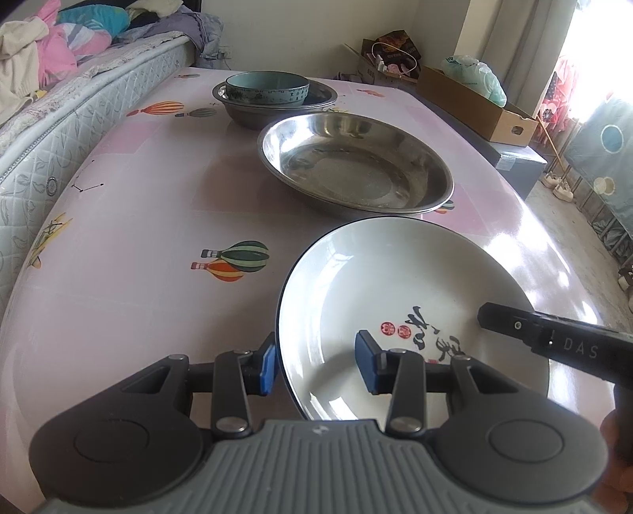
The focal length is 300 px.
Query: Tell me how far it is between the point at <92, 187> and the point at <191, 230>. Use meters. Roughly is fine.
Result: 0.15 m
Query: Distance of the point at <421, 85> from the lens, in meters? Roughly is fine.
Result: 0.88 m
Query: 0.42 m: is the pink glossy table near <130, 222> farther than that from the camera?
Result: No
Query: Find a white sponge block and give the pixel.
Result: Not found
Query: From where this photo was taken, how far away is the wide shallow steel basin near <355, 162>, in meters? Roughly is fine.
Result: 0.31 m
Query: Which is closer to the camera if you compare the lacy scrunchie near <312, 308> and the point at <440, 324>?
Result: Not visible
